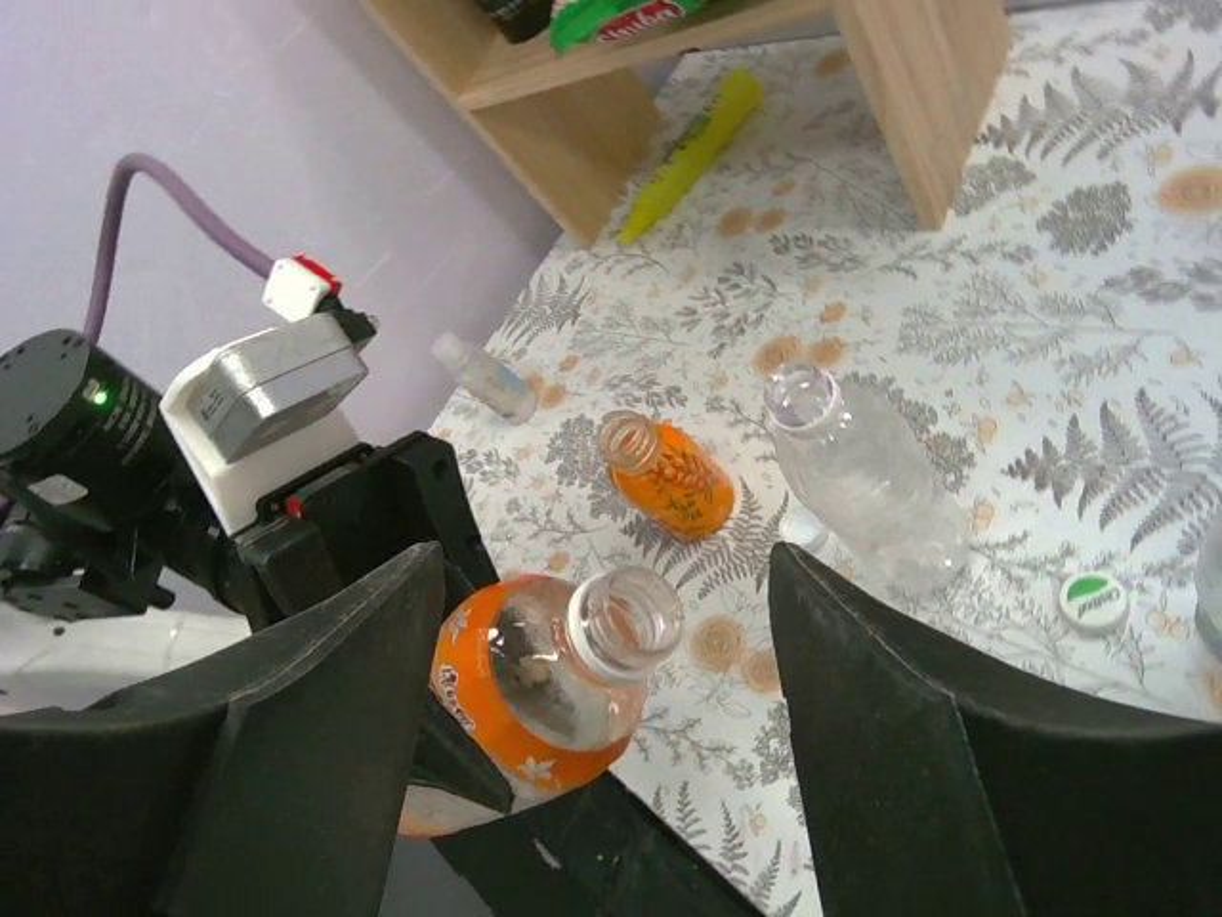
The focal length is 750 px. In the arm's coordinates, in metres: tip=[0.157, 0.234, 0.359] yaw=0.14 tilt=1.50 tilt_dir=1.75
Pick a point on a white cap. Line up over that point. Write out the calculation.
White cap: at (1093, 597)
Spot straight below the gripper: (983, 825)
Error right in the image ≈ 0.085 m
Error up in the image ≈ 0.099 m
Image right, in the arm's axes = (cos(yaw), sin(yaw)) = (cos(0.14), sin(0.14)) = (0.990, 0.140)
Image up, in the arm's axes = (-sin(yaw), cos(yaw)) = (-0.140, 0.990)
Move = error right * image right + error up * image up = 0.085 * (0.990, 0.140) + 0.099 * (-0.140, 0.990) = (0.070, 0.110) m
Target = tip + move = (0.157, 0.234) + (0.070, 0.110) = (0.227, 0.344) m
Distance to move = sqrt(0.070^2 + 0.110^2) = 0.130 m
Lined up to begin with (within 0.02 m)? 0.130 >= 0.02, so no
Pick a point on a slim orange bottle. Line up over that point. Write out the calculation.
Slim orange bottle: at (659, 469)
Spot straight below the gripper: (983, 825)
Error right in the image ≈ -0.129 m
Error up in the image ≈ 0.221 m
Image right, in the arm's axes = (cos(yaw), sin(yaw)) = (cos(0.14), sin(0.14)) = (0.990, 0.140)
Image up, in the arm's axes = (-sin(yaw), cos(yaw)) = (-0.140, 0.990)
Move = error right * image right + error up * image up = -0.129 * (0.990, 0.140) + 0.221 * (-0.140, 0.990) = (-0.159, 0.201) m
Target = tip + move = (0.157, 0.234) + (-0.159, 0.201) = (-0.002, 0.435) m
Distance to move = sqrt((-0.159)^2 + 0.201^2) = 0.256 m
Lined up to begin with (within 0.02 m)? 0.256 >= 0.02, so no
